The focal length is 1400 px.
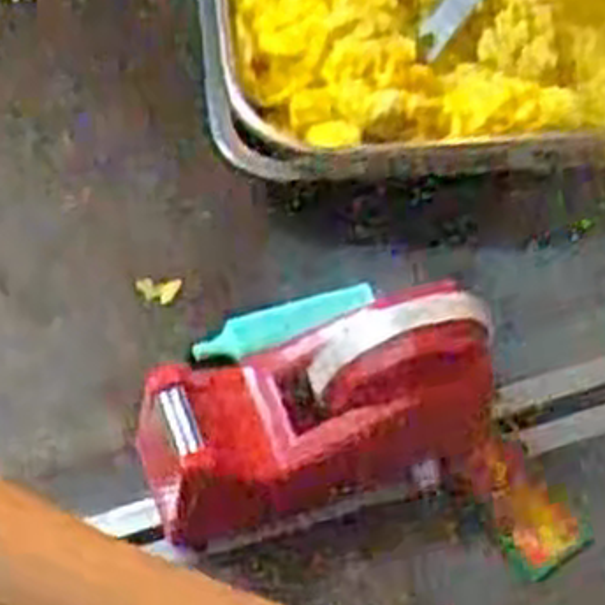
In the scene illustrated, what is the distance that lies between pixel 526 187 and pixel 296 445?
0.621 feet

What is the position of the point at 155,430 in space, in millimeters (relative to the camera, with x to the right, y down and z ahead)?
(-66, 57, 625)

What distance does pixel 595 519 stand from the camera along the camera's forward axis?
671 millimetres

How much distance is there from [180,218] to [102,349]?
0.258ft

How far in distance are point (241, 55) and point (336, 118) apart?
0.195 feet

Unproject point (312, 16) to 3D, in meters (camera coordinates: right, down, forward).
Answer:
(0.005, -0.150, 0.742)

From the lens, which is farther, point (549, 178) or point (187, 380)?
point (549, 178)

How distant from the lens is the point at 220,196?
2.334 feet

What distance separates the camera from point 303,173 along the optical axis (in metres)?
0.707

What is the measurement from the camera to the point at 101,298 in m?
0.721

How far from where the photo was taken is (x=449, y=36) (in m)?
0.772

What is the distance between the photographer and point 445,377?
0.613 m

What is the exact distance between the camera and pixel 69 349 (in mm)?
723

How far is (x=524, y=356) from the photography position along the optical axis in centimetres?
70.9

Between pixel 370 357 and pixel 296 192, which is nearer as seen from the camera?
pixel 370 357

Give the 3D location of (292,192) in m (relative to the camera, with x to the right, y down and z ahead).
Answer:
(-0.005, -0.055, 0.708)

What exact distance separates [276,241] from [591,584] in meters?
0.229

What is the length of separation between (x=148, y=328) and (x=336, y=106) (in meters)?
0.150

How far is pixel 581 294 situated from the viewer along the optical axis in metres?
0.712

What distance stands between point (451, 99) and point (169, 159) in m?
0.146
